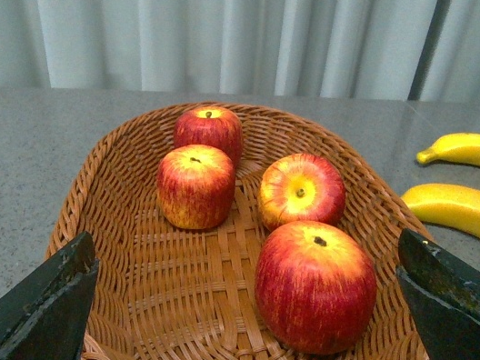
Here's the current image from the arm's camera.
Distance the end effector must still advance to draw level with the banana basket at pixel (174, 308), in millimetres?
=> Estimated 81 mm.
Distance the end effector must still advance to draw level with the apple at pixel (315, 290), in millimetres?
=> Estimated 50 mm.
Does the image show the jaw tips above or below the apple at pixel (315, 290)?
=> In the image, the jaw tips are above the apple at pixel (315, 290).
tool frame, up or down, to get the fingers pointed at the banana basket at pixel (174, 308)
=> The gripper should go down.
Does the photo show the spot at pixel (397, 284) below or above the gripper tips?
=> The spot at pixel (397, 284) appears below the gripper tips in the photo.
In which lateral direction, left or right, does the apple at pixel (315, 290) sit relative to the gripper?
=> Right, as far as I can tell.
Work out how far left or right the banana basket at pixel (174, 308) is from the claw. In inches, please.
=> Just about 1.2 in to the left.
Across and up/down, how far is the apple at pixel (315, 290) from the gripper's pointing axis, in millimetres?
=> It's 47 mm to the right and 83 mm down in the gripper's frame.
